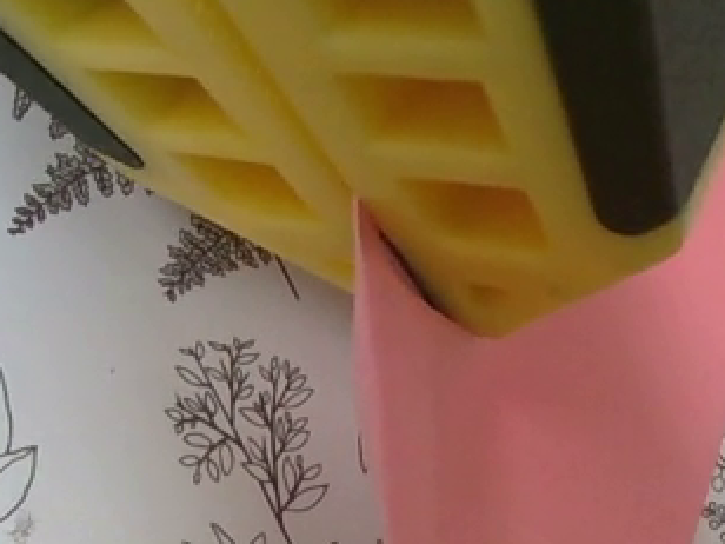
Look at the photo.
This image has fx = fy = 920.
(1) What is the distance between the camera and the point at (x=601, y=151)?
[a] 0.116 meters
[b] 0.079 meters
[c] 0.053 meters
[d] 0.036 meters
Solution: c
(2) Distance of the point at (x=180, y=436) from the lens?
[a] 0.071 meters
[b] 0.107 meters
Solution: b
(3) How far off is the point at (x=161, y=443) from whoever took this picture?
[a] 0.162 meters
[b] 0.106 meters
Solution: b
